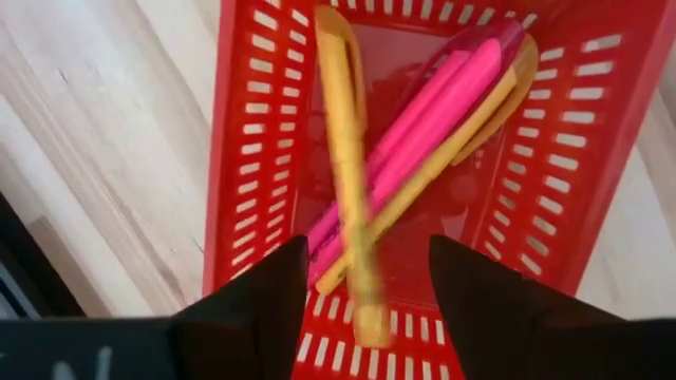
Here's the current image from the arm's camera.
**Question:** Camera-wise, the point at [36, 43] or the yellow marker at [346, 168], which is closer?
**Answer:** the yellow marker at [346, 168]

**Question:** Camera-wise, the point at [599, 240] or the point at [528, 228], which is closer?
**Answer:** the point at [528, 228]

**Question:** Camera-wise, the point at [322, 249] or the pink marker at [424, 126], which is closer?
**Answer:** the pink marker at [424, 126]

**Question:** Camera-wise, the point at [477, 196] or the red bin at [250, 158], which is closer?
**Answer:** the red bin at [250, 158]

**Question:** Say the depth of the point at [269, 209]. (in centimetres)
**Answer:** 14.2 cm

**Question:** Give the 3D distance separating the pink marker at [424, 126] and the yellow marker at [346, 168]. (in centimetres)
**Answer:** 3.4 cm

